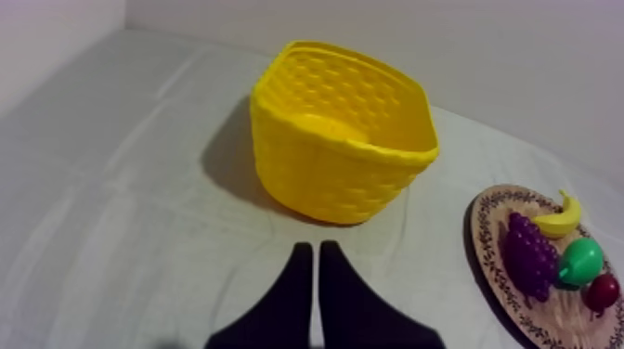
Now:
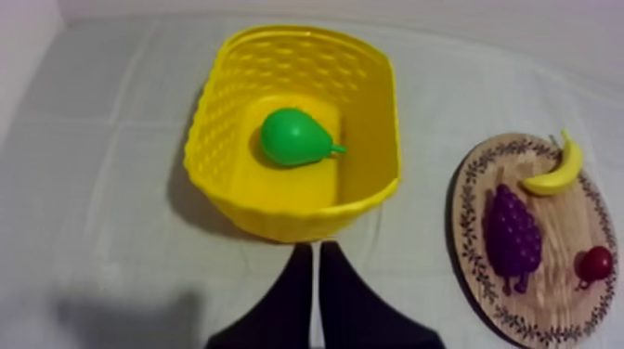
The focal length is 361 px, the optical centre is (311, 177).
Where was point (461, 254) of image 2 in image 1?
[483, 263]
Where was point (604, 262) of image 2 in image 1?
[612, 286]
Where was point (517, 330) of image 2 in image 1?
[543, 342]
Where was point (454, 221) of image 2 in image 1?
[474, 236]
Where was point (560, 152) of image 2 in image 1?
[560, 208]
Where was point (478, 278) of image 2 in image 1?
[501, 287]
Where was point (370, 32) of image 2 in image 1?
hidden
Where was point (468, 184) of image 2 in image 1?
[483, 212]
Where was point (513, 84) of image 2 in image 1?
[515, 158]
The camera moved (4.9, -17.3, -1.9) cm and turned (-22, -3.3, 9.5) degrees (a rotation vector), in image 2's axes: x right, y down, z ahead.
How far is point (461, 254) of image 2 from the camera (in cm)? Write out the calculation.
In image 1: (483, 263)
Lens distortion: too large to triangulate
Depth by eye ≈ 39.5 cm
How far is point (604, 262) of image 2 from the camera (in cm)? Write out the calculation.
In image 1: (612, 286)
Lens distortion: too large to triangulate
Depth by eye ≈ 36.0 cm
